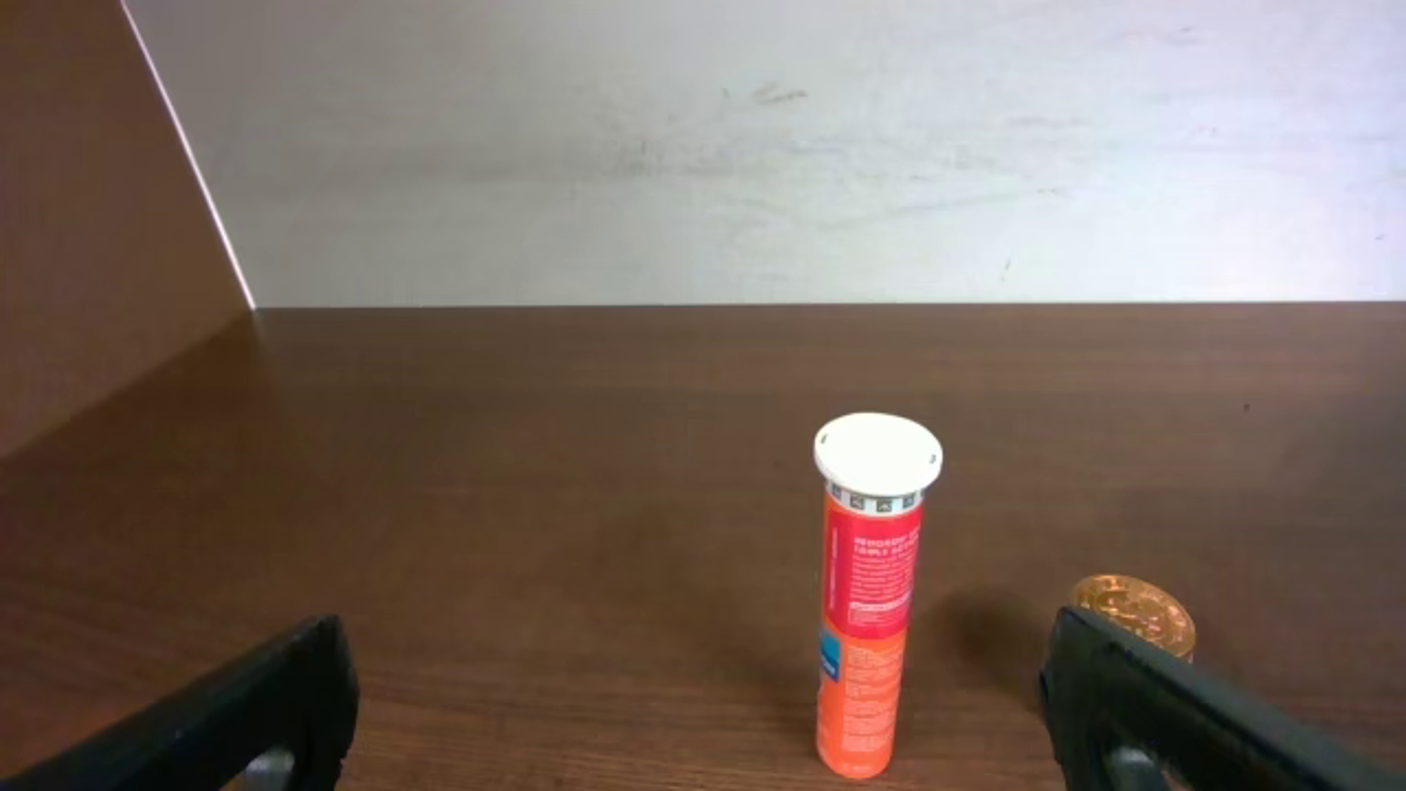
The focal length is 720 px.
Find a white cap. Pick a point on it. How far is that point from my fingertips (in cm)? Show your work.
Where the fingertips would meet: at (699, 649), depth ≈ 9.5 cm
White cap: at (875, 451), depth ≈ 18.8 cm
Ahead = object depth - fingertip depth = 18.8 - 9.5 = 9.3 cm
Right of the fingertips ≈ 4.5 cm
Down from the fingertips ≈ -1.9 cm
Straight-line distance = sqrt(ahead^2 + right^2 + down^2) = sqrt(9.3^2 + 4.5^2 + (-1.9)^2) = 10.5 cm
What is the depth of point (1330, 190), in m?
0.52
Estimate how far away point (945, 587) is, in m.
0.33
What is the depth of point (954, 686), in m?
0.28
